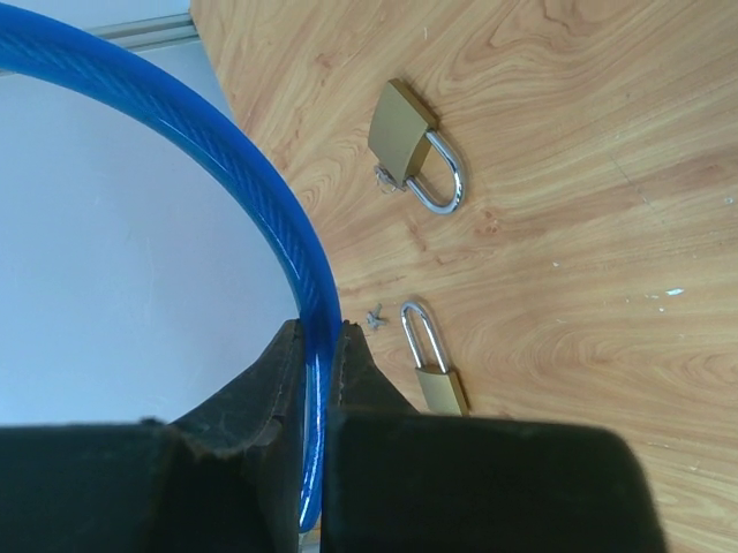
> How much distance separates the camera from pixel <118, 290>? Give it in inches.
Close to 26.9 inches.
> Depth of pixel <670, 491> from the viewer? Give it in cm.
30.7 centimetres, roughly.
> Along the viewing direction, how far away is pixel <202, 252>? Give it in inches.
Around 29.1 inches.
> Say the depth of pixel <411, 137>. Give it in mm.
I'd estimate 362 millimetres.
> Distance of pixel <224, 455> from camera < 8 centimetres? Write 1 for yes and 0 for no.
1
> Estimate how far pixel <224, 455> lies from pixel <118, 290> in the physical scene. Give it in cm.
Around 72.7 centimetres.
